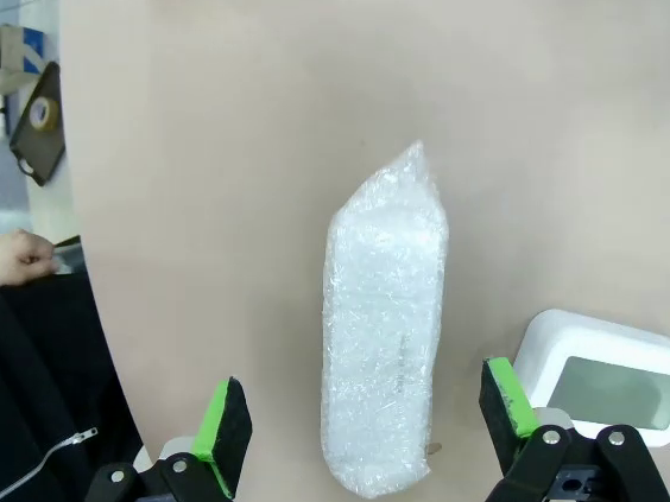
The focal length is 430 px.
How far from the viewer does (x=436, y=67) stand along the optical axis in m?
0.20

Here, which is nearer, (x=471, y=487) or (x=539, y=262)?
(x=539, y=262)

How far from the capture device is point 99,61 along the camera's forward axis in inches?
8.61

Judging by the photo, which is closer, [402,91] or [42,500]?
[402,91]

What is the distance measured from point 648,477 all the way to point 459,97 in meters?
0.19

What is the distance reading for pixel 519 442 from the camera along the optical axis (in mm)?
95

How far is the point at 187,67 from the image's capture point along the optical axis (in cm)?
21.5

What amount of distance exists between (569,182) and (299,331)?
0.17 metres

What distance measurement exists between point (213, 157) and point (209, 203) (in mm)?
25

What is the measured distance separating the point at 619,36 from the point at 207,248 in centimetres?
26.5

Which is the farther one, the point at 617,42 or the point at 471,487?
the point at 471,487

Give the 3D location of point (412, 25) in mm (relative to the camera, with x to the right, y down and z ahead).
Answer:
(39, -117, 198)

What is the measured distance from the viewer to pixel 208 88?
0.22m

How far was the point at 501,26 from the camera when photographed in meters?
0.19

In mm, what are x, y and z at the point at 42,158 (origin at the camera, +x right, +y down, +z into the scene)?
(-827, -271, 999)

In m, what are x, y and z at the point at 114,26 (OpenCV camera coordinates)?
(-0.135, -0.139, 0.214)

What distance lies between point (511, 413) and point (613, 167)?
0.550ft

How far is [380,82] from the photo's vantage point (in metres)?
0.21

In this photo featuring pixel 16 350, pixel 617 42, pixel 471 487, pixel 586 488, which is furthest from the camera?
pixel 16 350

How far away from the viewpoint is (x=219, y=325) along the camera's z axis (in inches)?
9.45

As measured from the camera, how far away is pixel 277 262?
0.751 ft

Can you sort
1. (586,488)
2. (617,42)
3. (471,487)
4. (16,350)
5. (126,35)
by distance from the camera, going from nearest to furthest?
(586,488)
(617,42)
(126,35)
(471,487)
(16,350)

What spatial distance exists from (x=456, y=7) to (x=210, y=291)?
206 mm
